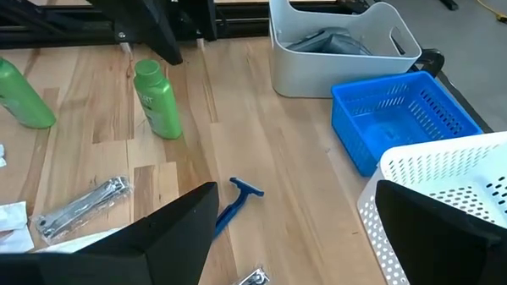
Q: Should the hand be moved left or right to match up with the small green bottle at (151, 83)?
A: left
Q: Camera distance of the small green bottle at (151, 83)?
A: 25.5 cm
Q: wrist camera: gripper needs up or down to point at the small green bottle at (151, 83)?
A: up
